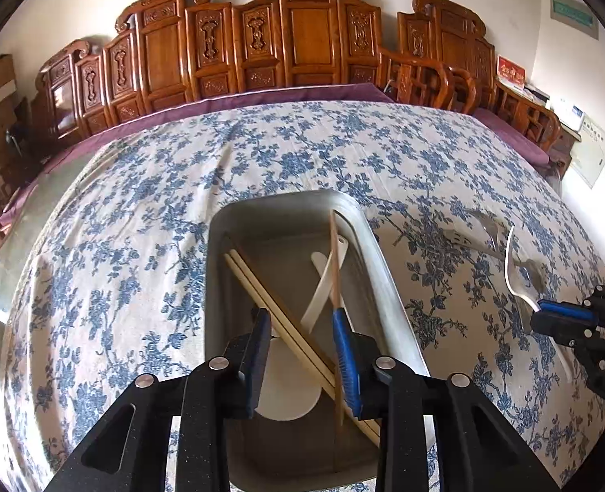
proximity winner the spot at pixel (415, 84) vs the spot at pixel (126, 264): The spot at pixel (126, 264).
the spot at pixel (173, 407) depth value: 6.0 centimetres.
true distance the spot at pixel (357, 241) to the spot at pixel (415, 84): 87.1 centimetres.
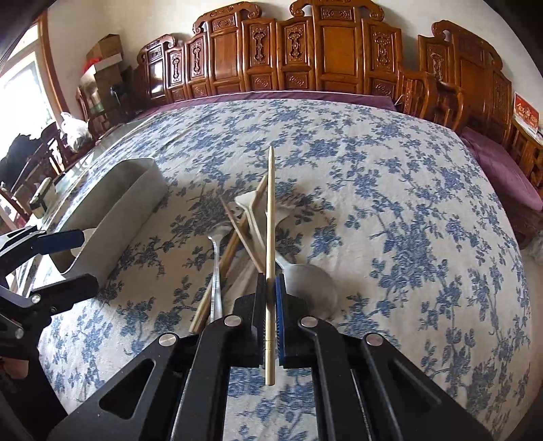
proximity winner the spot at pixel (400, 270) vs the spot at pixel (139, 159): The spot at pixel (400, 270).
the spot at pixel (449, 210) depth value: 19.9 centimetres.
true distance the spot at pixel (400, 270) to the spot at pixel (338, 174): 15.1 centimetres.
